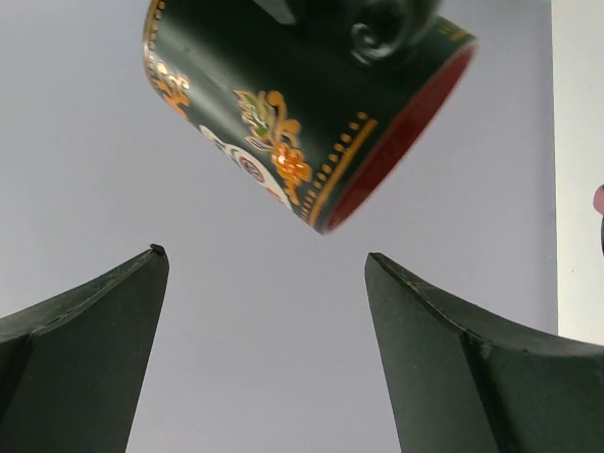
Taken left-right from the claw, the black mug is located 0.018m right.
Along where the gripper points, the separation between its tips and the black mug is 0.034m.
